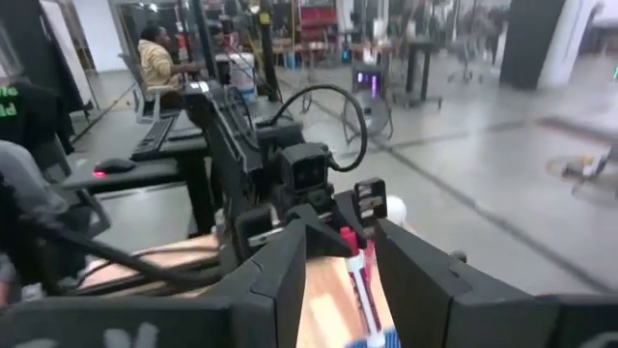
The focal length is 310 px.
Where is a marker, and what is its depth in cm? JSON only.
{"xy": [354, 262], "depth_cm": 30.9}
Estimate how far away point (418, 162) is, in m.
3.122
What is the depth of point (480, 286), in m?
0.061
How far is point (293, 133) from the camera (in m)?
0.417
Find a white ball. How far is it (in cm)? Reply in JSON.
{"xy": [398, 211], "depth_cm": 63.2}
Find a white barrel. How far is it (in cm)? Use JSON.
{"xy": [241, 64], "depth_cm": 137.5}
